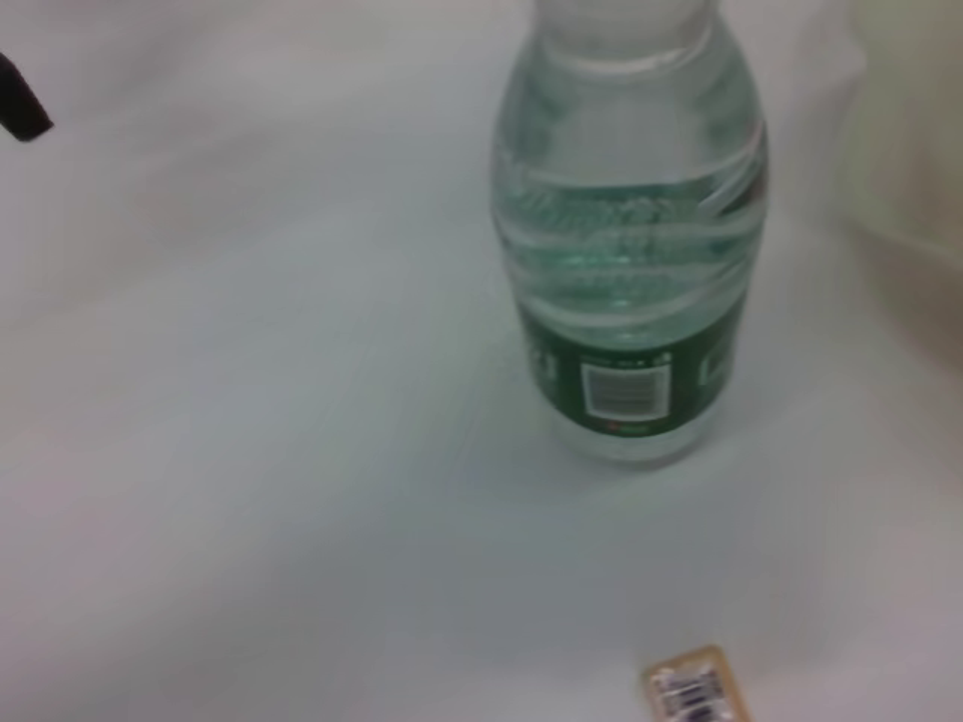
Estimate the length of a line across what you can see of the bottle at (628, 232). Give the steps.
True size ~ 5.5 cm
Edge pixels: (497, 232), (762, 232)
Size in pixels = 762 - 497 = 265 px
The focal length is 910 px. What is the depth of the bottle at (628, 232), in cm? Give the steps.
Depth = focal length * true size / size in pixels = 910 * 5.5 / 265 = 18.9 cm
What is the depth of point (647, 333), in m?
0.199
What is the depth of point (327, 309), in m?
0.312
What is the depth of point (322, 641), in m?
0.261
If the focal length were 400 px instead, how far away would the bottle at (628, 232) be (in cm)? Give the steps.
Depth = focal length * true size / size in pixels = 400 * 5.5 / 265 = 8.3 cm
